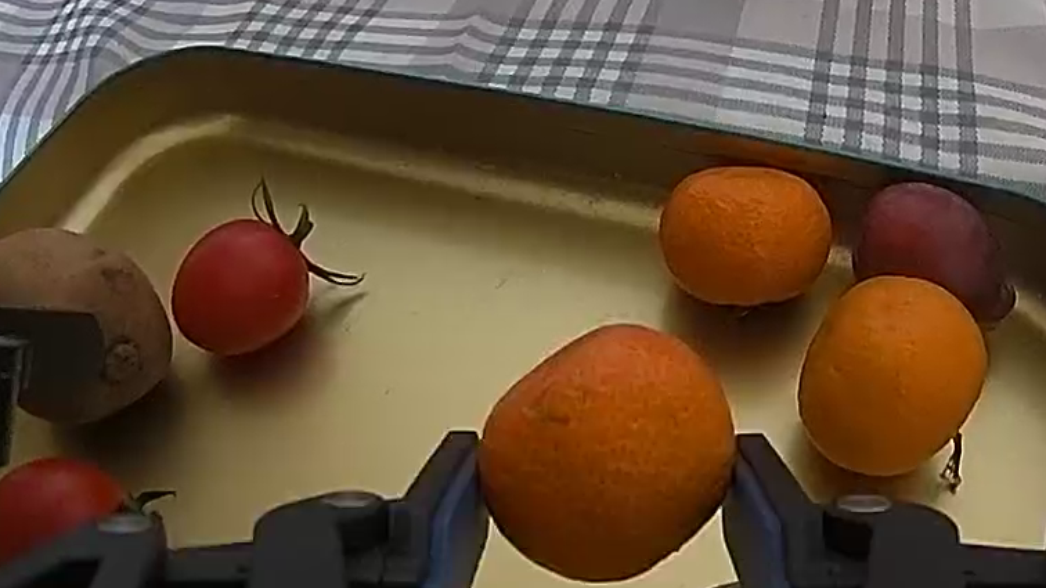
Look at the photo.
1. To push the plum off the nearer of the photo's left and right edges, which side of it do I poke, left or right?
Left
2. Towing the mandarin located at 608,454 and the plum away from the lens together, is the mandarin located at 608,454 the trailing one?
Yes
3. After an up-down flip of the picture, where would the mandarin located at 608,454 sit relative to the plum: right or left?
Left
4. When painting this scene from back to front, would the mandarin located at 608,454 be painted after the plum?
Yes
